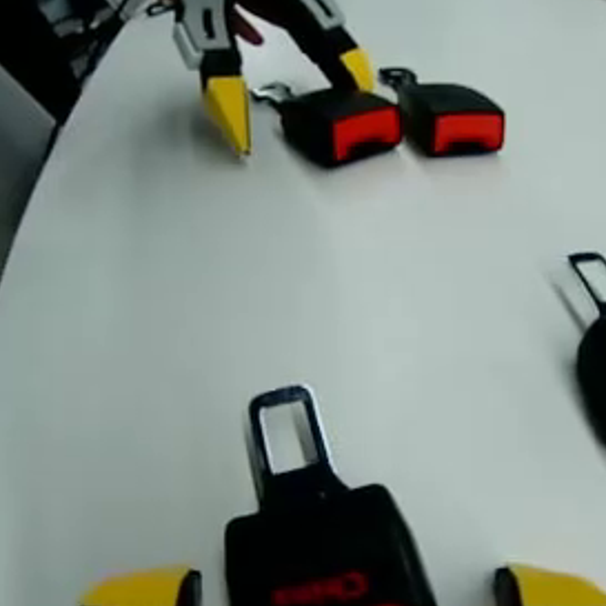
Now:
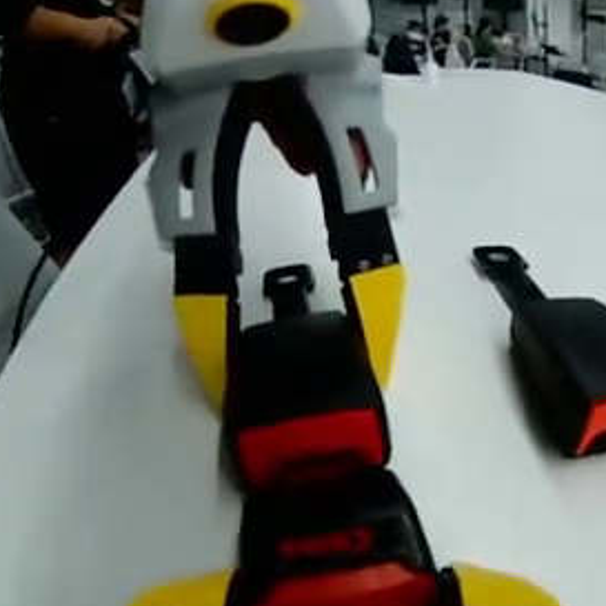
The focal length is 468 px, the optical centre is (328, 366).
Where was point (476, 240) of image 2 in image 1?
[382, 66]
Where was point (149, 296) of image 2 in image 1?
[147, 118]
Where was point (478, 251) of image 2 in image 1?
[383, 71]
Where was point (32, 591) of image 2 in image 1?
[97, 261]
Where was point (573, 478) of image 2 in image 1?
[436, 166]
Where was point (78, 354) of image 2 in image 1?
[101, 155]
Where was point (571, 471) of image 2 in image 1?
[435, 163]
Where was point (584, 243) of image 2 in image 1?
[468, 67]
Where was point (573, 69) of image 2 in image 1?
out of view
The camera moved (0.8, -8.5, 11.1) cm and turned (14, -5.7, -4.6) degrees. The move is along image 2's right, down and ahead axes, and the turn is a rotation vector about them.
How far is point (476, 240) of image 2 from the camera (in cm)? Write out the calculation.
Same point in image 1: (382, 66)
Lens distortion: too large to triangulate
Depth ≈ 28.2 cm
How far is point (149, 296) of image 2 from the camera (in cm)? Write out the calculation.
Same point in image 1: (147, 118)
Lens distortion: too large to triangulate
Depth ≈ 26.6 cm
